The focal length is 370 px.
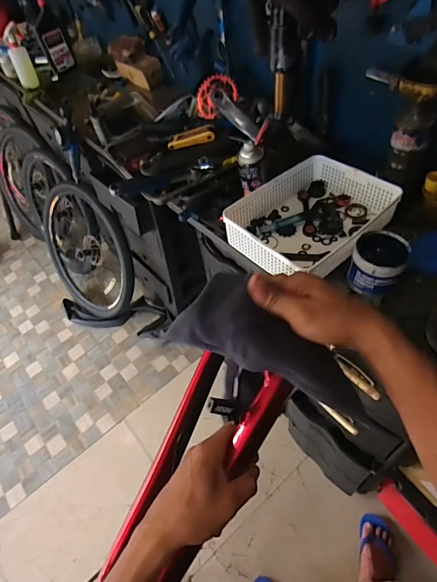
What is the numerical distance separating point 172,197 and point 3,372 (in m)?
1.39

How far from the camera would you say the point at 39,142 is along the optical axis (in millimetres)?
1992

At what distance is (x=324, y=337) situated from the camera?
0.36 metres

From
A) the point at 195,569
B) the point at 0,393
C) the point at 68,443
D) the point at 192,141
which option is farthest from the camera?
the point at 0,393

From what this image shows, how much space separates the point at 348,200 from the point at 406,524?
99.2cm

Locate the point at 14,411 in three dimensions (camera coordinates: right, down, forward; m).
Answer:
(-0.904, 0.534, 1.659)

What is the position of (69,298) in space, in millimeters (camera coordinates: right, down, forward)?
(-790, 42, 1991)

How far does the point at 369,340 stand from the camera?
0.35 metres

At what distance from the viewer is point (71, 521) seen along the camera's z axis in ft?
4.50

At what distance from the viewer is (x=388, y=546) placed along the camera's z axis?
1177 millimetres

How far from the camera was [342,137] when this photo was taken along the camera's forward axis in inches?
37.57

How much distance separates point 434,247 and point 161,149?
71.7 centimetres

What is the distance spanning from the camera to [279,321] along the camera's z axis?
1.243 feet

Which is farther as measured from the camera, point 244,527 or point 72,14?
point 72,14

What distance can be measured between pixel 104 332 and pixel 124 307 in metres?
0.26

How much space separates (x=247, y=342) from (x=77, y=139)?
1.25 m

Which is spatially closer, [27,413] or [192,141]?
[192,141]

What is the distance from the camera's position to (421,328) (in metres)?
0.69

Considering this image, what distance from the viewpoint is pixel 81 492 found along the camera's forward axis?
142.8cm

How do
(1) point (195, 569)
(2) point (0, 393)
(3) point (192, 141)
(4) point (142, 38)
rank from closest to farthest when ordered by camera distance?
(3) point (192, 141)
(1) point (195, 569)
(4) point (142, 38)
(2) point (0, 393)

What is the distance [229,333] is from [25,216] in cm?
246.4

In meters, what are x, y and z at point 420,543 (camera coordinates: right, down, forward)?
(0.585, 0.733, 1.088)
